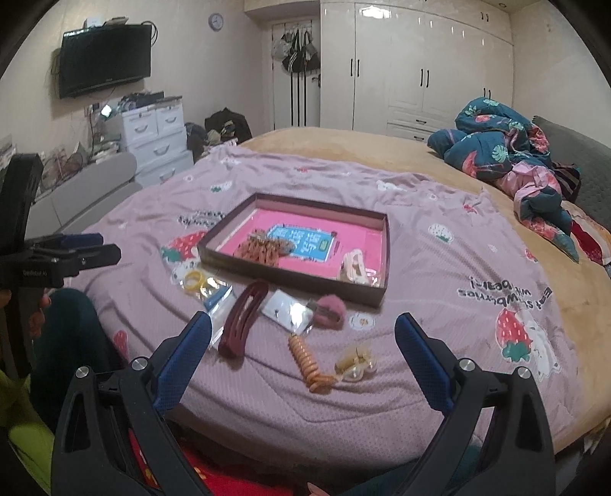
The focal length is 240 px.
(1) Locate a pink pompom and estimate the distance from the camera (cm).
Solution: (330, 311), 28.0 cm
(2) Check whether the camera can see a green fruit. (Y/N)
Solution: N
